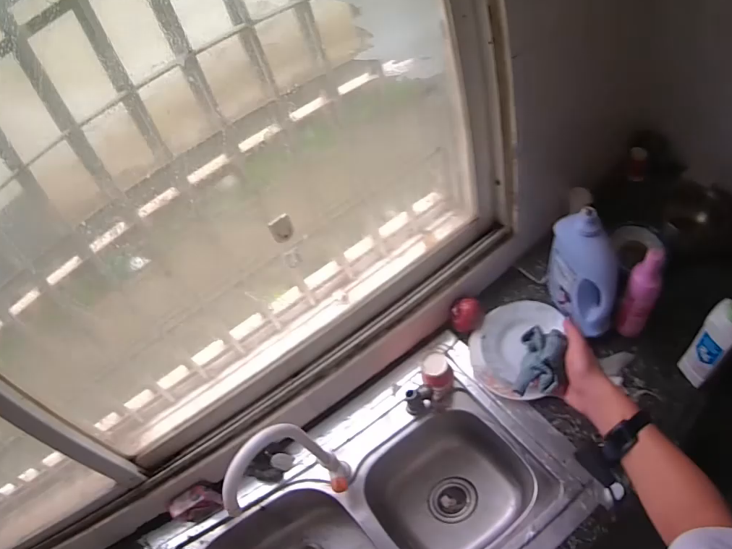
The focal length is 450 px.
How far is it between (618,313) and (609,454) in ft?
1.47

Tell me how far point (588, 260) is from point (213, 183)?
70.5 centimetres

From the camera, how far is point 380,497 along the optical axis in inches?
36.40

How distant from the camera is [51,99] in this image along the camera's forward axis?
482 mm

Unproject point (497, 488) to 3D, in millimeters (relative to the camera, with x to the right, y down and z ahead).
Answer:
(295, 479, 879)

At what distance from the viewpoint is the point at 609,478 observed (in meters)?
0.46

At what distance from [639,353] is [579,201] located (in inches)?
16.11

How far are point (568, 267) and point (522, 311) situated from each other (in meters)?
0.15

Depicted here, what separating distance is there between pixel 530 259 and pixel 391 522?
0.69 m

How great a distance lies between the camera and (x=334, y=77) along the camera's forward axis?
0.72m

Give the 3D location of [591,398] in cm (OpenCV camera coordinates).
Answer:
(28.4, 15.8, 49.3)

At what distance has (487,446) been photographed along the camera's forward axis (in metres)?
0.94

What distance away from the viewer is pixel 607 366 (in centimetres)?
80.3

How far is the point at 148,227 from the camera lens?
28.14 inches

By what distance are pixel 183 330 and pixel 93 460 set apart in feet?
1.11

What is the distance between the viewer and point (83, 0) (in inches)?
16.93

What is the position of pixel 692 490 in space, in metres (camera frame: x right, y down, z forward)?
(0.354, 0.238, 0.340)

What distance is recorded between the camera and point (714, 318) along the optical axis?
0.62 metres
